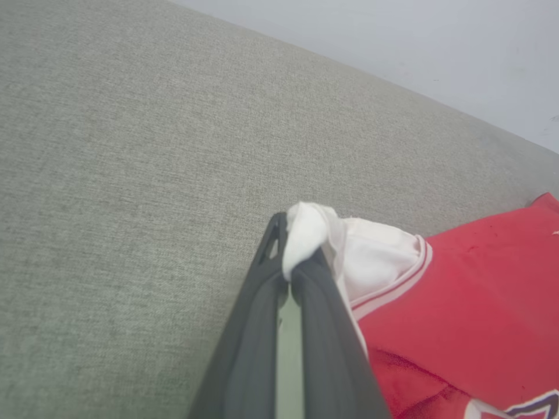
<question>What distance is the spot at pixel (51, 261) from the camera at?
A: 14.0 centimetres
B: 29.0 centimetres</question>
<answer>A</answer>
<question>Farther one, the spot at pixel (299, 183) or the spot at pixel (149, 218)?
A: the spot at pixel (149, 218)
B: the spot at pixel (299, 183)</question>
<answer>B</answer>
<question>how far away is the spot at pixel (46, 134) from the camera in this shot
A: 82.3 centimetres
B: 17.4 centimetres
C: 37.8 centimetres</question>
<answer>B</answer>
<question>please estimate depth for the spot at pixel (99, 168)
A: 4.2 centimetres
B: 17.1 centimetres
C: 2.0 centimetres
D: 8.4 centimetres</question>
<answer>B</answer>
